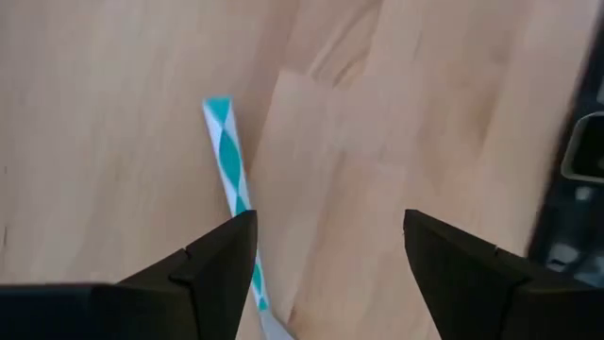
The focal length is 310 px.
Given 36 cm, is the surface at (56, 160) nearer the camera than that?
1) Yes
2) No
1
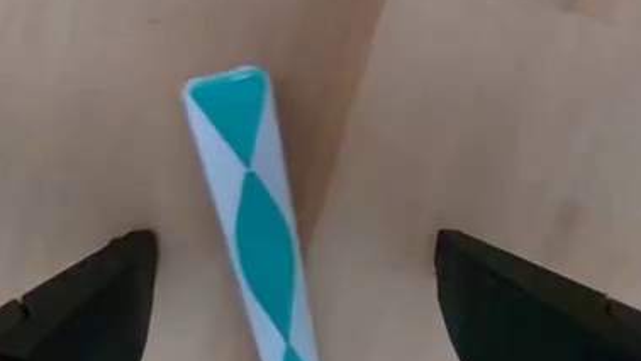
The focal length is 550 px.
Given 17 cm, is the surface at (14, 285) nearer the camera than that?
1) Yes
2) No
1
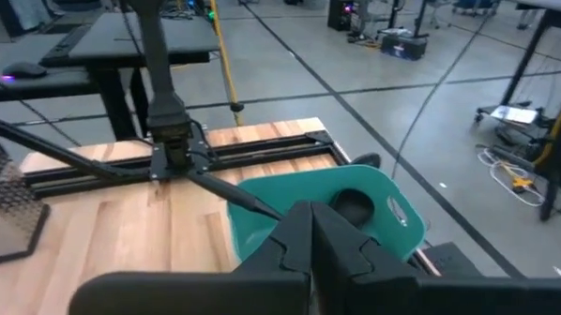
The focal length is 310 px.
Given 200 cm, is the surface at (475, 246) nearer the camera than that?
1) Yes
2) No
1
